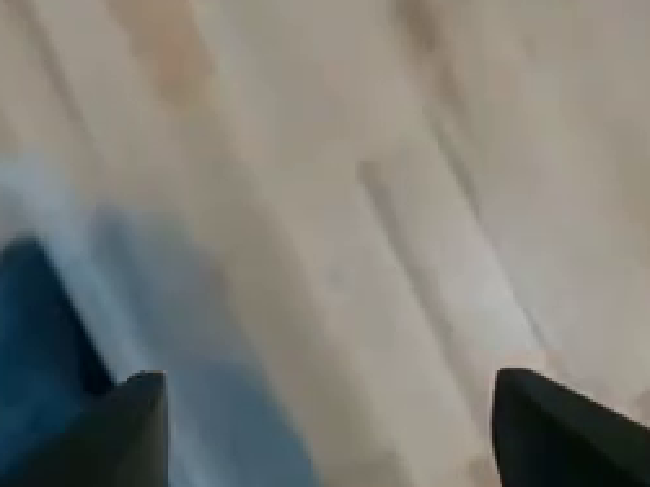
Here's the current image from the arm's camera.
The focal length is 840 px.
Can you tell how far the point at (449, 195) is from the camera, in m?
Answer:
Maybe 0.415m.
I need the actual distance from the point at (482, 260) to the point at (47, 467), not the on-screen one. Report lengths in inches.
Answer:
Best guess: 13.8in.
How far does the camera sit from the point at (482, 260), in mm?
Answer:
That's 411mm.
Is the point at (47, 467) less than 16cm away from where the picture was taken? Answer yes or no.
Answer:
yes
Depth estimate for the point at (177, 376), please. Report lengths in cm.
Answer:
45.0cm from the camera.
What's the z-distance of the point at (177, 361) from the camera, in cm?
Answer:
I'd say 45.3cm.
